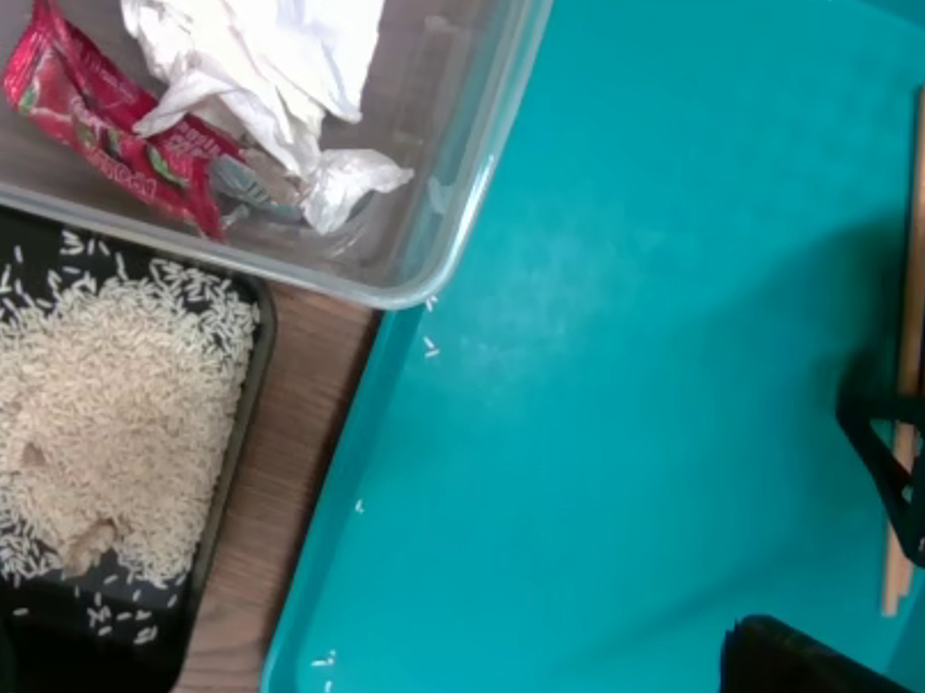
> Looking at the gripper, is the red wrapper at (x=70, y=90) off to its left or its right? Reply in plain English.
I'd say left.
> Tell me if the teal tray at (x=600, y=494) is further right than the fingers. Reply YES or NO.
YES
> How far forward until the jaws are level with the red wrapper at (x=70, y=90)? Report lengths in mm. Reply in plain English.
Around 199 mm forward.
> Determine the axial distance between the fingertips and the teal tray at (x=600, y=494). Report lengths in mm. Reply in plain English.
The teal tray at (x=600, y=494): 208 mm.
